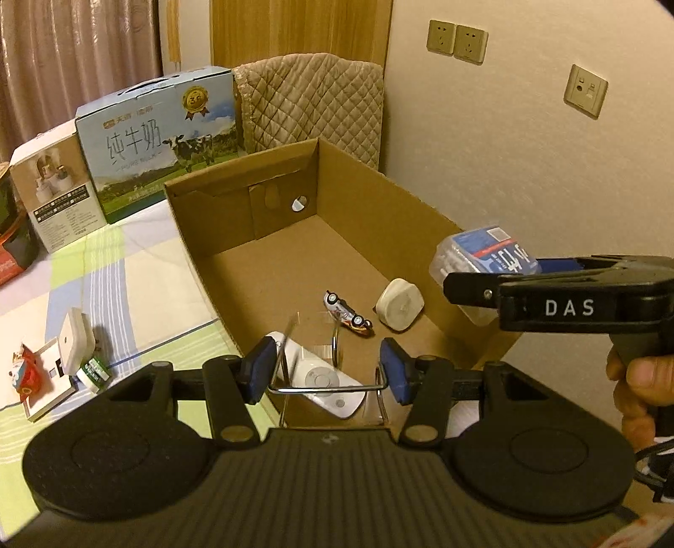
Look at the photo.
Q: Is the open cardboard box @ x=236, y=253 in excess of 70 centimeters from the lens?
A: No
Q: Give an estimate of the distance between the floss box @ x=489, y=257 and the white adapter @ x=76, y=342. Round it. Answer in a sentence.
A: The segment joining the floss box @ x=489, y=257 and the white adapter @ x=76, y=342 has a length of 37 centimeters.
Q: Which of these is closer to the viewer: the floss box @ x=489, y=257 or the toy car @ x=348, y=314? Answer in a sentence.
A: Of the two, the floss box @ x=489, y=257 and the toy car @ x=348, y=314, the one nearest the camera is the floss box.
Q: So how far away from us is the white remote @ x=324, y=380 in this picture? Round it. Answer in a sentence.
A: Seen from the camera, the white remote @ x=324, y=380 lies at a depth of 28 centimeters.
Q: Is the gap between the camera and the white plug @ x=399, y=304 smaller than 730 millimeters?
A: Yes
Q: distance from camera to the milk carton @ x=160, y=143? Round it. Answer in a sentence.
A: In camera coordinates, the milk carton @ x=160, y=143 has a depth of 43 centimeters.
